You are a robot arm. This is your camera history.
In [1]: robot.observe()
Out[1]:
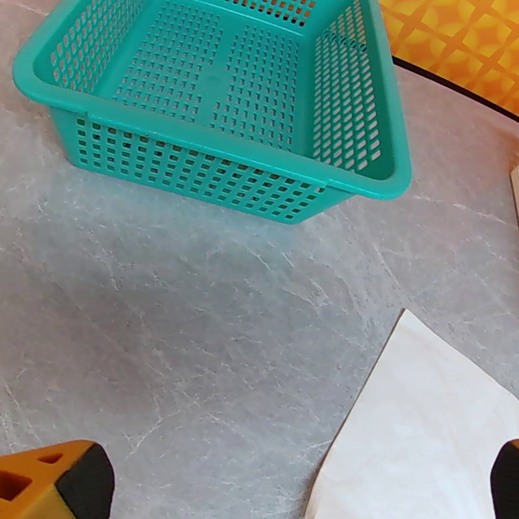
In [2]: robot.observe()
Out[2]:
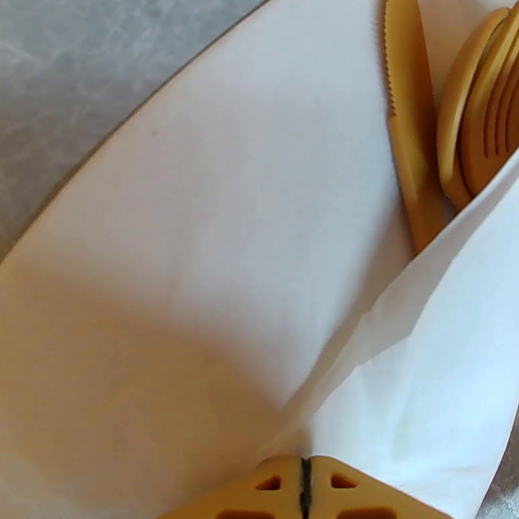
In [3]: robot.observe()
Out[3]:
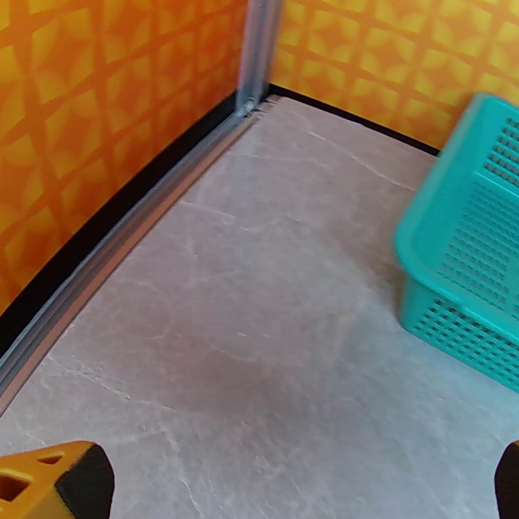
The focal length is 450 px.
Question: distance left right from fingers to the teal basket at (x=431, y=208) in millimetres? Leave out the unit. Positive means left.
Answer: -131

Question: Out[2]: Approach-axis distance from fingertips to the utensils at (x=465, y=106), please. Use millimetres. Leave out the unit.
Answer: 31

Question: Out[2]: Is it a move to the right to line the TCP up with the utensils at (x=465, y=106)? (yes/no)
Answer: Yes

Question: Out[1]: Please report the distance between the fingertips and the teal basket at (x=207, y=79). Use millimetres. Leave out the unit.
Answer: 381

